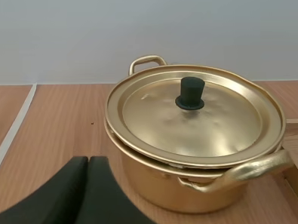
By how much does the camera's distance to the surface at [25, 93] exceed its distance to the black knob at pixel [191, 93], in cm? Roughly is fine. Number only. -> 19
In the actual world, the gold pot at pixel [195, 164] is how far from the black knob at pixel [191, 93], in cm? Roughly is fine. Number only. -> 7
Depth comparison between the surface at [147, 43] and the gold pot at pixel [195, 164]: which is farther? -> surface at [147, 43]
